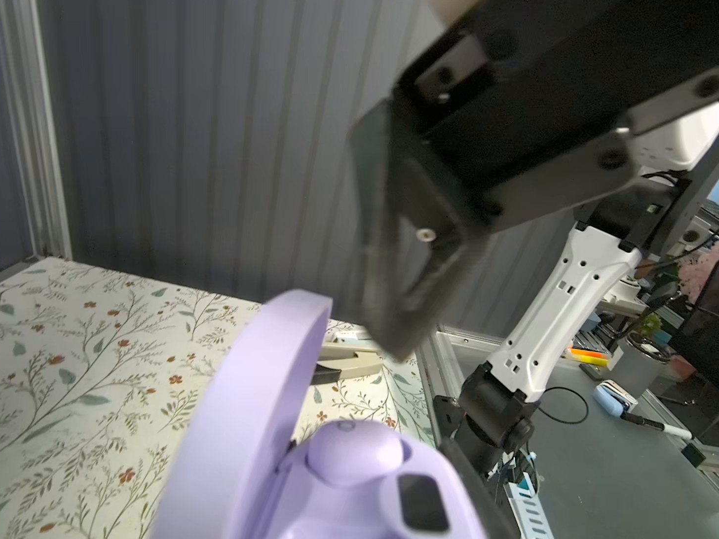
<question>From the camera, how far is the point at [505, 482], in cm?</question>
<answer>46.4cm</answer>
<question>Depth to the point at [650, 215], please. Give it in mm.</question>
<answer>328mm</answer>
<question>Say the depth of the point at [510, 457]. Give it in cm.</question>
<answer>50.1cm</answer>
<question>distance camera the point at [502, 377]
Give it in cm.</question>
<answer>40.0cm</answer>
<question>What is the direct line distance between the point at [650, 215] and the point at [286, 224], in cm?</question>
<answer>54.1cm</answer>
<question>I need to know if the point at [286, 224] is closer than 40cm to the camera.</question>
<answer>No</answer>
